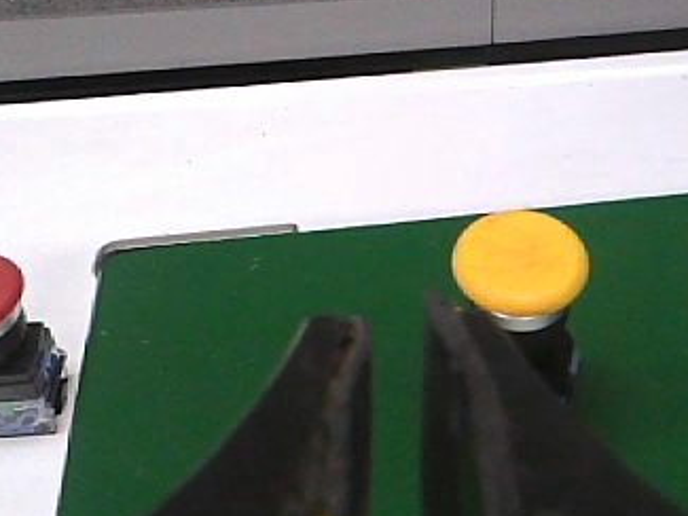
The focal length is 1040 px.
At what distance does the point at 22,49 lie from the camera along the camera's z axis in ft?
1.900

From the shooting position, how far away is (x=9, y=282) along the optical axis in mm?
402

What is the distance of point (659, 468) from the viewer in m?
0.328

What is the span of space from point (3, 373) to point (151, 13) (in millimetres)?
227

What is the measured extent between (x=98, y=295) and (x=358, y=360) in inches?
12.24

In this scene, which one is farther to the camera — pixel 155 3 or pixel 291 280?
pixel 155 3

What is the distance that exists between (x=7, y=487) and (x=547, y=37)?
0.363 meters

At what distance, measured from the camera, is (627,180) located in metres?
0.512

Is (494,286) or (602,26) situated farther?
(602,26)

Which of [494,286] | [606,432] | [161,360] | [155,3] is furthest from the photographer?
[155,3]

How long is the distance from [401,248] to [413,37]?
217 millimetres

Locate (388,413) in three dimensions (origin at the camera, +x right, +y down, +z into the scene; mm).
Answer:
(15, 51, 351)

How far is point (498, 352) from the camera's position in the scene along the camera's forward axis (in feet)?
0.343

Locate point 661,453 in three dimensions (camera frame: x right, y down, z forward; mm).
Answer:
(99, 61, 331)

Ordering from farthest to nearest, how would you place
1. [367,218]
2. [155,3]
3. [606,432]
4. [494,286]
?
[155,3] > [367,218] > [606,432] > [494,286]

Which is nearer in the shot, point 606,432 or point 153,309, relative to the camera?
point 606,432

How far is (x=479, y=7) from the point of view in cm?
56.3

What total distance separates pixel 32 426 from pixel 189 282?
0.098m

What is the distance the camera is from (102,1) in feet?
1.811

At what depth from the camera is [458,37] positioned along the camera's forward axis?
58.0cm

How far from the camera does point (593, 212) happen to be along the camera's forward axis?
40.4 centimetres

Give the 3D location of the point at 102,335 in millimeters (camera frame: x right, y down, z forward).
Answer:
(-87, 27, 388)

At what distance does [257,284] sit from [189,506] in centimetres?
31.9
